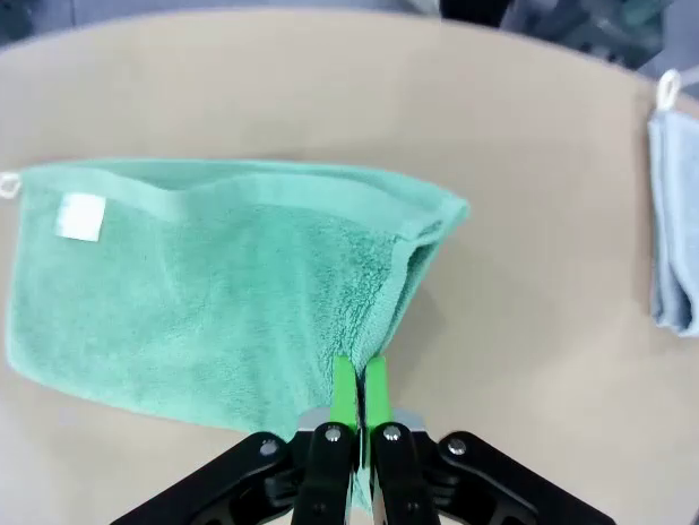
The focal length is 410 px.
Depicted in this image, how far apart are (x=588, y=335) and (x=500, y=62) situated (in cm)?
19.8

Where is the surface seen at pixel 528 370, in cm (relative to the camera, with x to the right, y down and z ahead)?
(12.5, 7.5, 26.1)

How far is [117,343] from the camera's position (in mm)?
248

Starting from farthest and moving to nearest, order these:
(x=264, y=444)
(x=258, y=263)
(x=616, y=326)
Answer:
(x=616, y=326) > (x=258, y=263) > (x=264, y=444)

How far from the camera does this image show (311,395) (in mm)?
232

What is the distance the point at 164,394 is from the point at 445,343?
189 millimetres

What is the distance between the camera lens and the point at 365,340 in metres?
0.138

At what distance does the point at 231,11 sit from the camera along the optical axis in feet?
0.747

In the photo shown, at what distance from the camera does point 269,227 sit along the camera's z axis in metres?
0.230

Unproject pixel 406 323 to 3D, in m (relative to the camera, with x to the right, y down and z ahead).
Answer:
(0.036, 0.038, 0.256)

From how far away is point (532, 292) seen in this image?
0.831ft

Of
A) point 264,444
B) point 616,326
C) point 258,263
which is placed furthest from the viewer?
point 616,326

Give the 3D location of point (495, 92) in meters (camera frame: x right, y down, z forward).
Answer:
(0.093, -0.109, 0.236)

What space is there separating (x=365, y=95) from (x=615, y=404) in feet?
0.973

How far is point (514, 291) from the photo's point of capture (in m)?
0.253

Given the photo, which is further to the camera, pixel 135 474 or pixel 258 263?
pixel 135 474

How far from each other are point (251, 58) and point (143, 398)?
0.238 m

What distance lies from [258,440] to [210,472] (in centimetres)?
1.6

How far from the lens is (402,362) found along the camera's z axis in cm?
25.9

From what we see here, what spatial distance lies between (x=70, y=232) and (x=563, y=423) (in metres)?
0.390

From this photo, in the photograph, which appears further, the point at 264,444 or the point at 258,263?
the point at 258,263

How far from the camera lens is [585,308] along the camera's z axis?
0.837 ft

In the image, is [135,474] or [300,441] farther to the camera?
[135,474]
